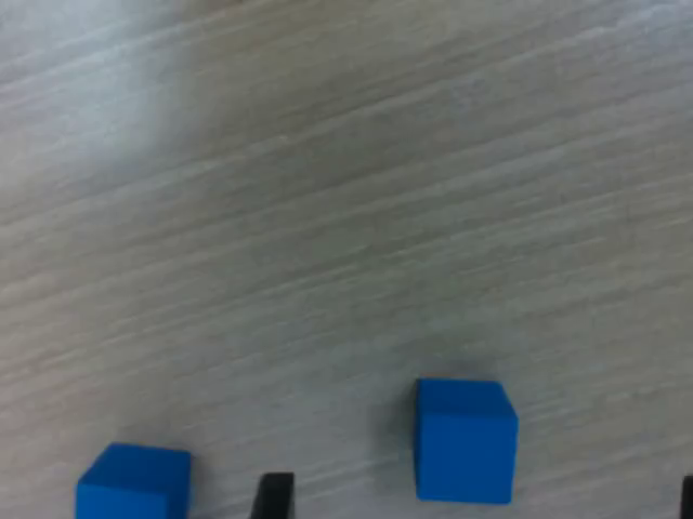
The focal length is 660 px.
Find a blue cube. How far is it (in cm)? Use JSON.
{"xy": [466, 448], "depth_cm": 17.7}
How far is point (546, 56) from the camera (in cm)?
18.0
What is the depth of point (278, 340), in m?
0.200
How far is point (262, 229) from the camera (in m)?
0.193
